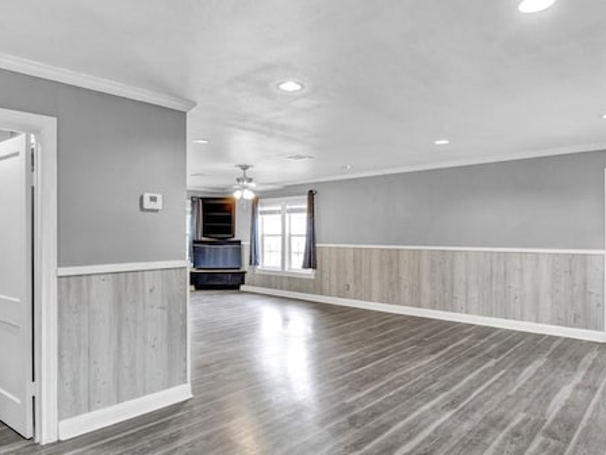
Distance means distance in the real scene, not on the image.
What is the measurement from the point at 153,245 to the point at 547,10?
300 cm

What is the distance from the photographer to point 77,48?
8.59 ft

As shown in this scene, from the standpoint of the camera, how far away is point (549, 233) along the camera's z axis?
583cm

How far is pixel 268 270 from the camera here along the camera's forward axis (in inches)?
396

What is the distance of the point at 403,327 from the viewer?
248 inches

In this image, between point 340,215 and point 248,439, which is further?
point 340,215

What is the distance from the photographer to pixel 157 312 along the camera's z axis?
3429 mm

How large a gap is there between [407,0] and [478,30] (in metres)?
0.56

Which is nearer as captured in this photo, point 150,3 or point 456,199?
point 150,3

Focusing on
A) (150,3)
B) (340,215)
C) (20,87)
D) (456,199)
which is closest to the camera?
(150,3)

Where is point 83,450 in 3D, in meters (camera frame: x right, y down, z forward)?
(-1.42, 1.44, 2.73)

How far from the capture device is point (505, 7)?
7.11 ft

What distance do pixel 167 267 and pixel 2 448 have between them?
5.19 ft

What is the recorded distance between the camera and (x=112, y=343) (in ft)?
10.4

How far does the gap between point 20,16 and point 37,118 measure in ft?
2.52

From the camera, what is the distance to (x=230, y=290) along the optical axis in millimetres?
10450

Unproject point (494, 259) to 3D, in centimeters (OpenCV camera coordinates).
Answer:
(287, 48, 634)

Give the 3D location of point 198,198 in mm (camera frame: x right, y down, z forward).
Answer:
(-2546, -690, 10496)

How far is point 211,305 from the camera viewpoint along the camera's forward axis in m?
8.29

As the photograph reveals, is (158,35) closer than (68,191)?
Yes

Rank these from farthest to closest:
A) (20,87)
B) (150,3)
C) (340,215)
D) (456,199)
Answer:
(340,215) > (456,199) > (20,87) > (150,3)

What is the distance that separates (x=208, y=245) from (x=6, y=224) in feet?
24.0

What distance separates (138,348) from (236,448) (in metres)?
1.13
